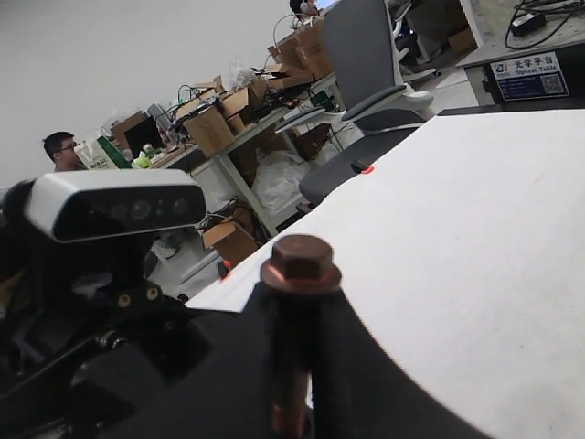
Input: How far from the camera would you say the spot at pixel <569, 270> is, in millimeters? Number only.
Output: 334
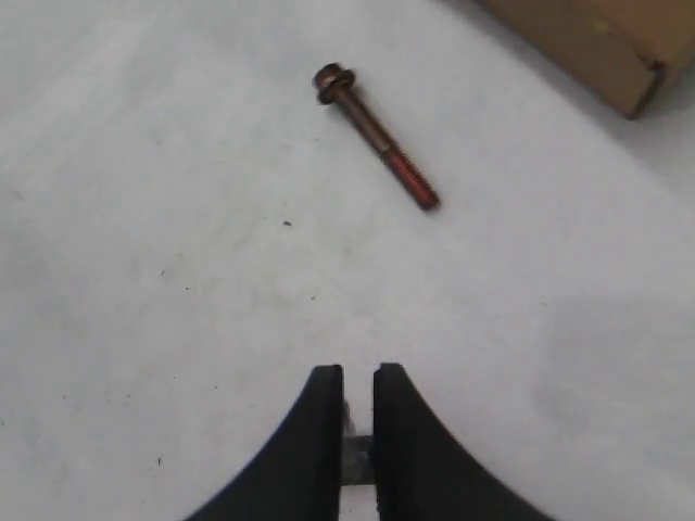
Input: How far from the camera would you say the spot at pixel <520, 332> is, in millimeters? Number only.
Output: 207
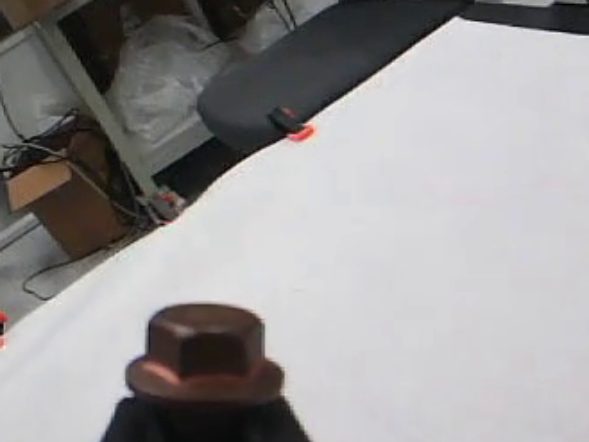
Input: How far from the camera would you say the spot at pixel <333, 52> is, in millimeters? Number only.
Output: 1608
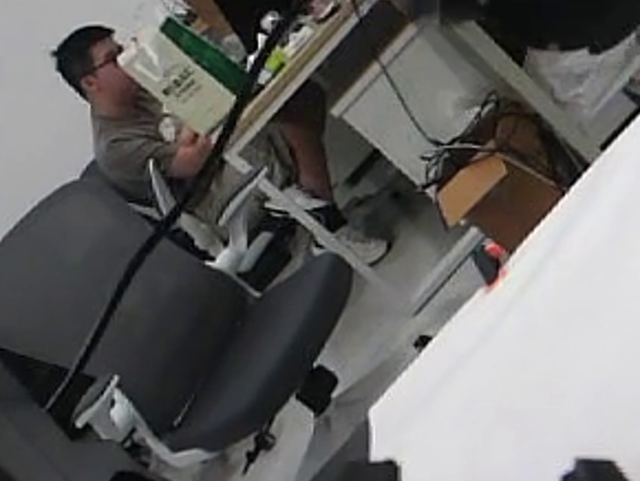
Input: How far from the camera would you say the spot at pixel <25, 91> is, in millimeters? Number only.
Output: 3681
